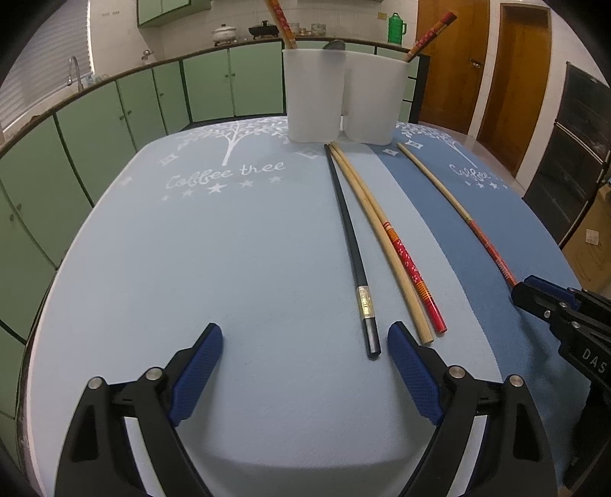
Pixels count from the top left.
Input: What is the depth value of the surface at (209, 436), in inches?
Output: 3.2 in or so.
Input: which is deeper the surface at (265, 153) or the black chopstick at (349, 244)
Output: My answer is the surface at (265, 153).
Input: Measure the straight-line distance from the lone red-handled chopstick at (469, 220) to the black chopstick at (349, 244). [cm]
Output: Best guess: 12.7 cm.
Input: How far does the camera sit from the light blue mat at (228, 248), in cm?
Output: Roughly 15.5 cm.
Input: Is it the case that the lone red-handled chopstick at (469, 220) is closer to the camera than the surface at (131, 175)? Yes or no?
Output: Yes
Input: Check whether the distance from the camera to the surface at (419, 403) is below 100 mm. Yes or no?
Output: Yes
